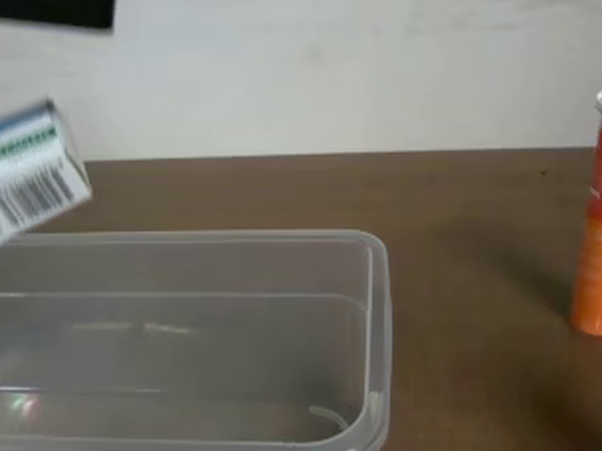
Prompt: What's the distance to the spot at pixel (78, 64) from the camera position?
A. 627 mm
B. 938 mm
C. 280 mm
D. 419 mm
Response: A

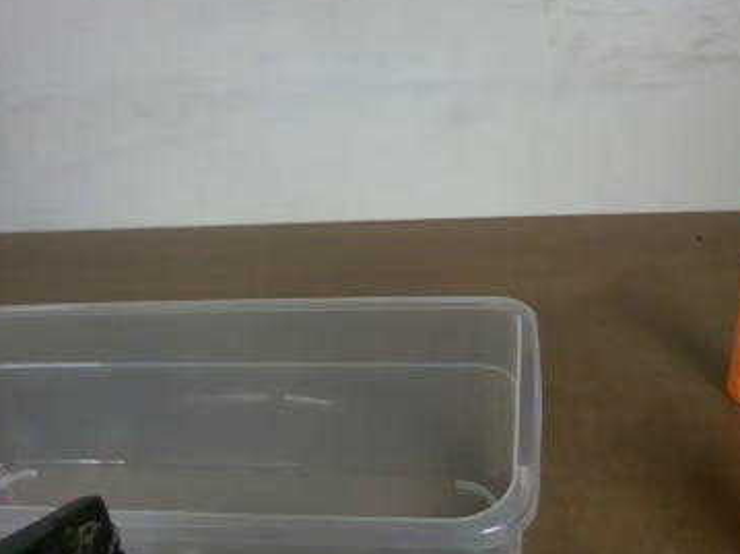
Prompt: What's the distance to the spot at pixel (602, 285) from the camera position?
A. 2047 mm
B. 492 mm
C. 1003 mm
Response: B

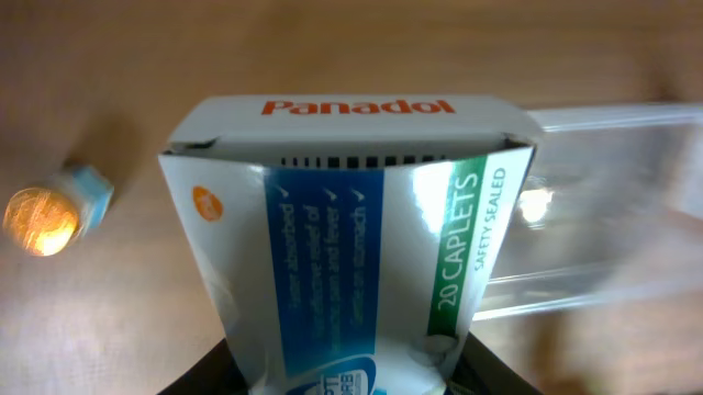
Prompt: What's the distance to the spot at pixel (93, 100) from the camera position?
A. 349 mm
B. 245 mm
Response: B

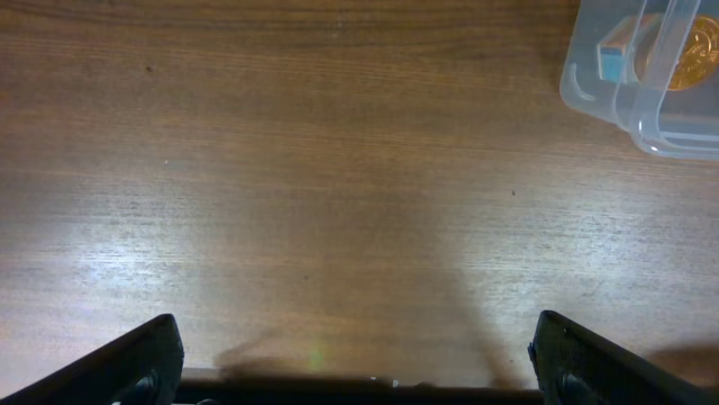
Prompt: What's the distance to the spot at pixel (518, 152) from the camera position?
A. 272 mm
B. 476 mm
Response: A

